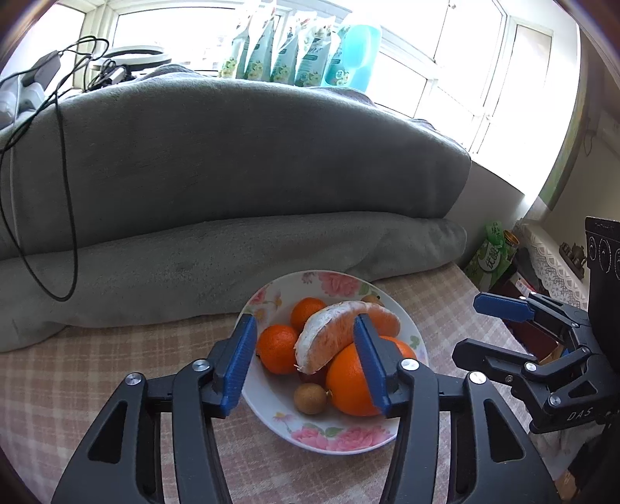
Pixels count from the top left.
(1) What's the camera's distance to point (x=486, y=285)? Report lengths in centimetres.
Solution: 58.8 centimetres.
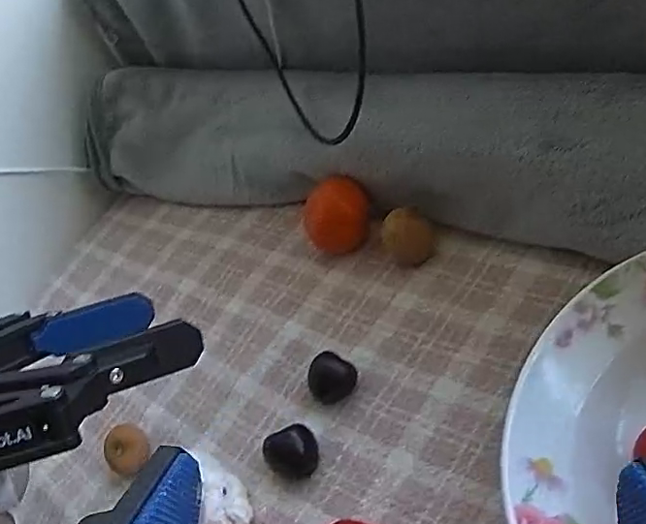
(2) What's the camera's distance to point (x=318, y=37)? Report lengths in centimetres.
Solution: 34.7 centimetres.
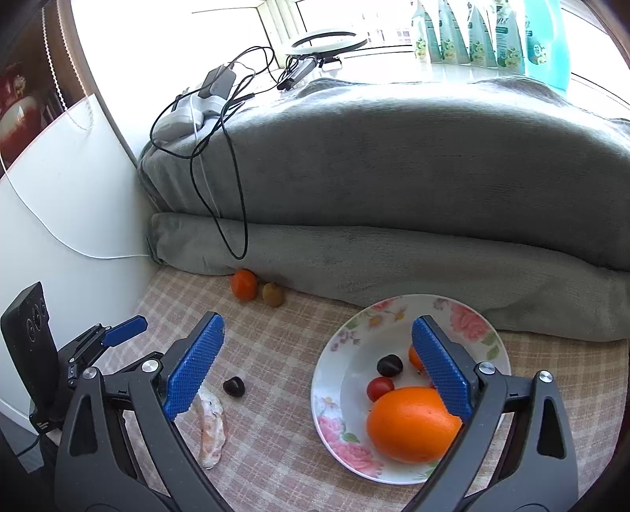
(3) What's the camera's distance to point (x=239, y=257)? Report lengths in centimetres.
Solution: 28.7 centimetres.
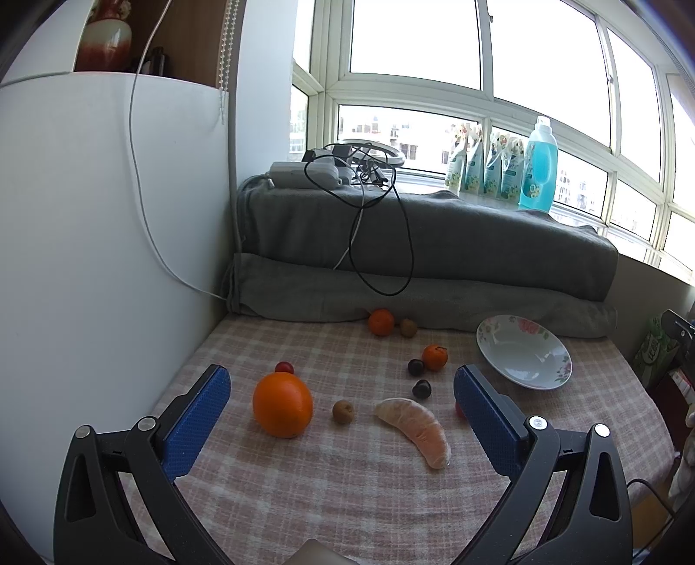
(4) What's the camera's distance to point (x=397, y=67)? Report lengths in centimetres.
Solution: 85.5 centimetres.
